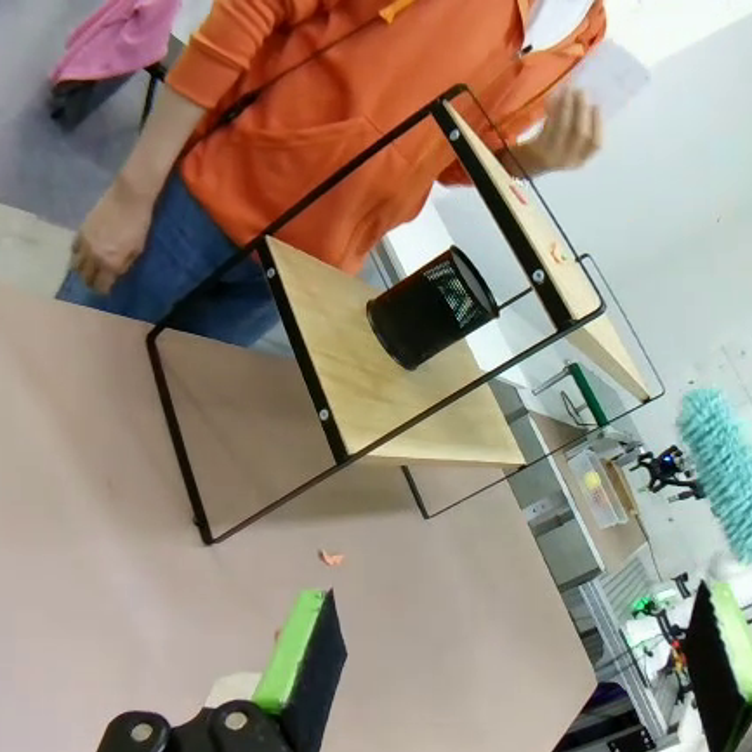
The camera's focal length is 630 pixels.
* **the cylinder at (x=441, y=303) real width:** 3 inches
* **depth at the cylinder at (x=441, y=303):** 22 inches
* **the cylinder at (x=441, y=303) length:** 4 inches
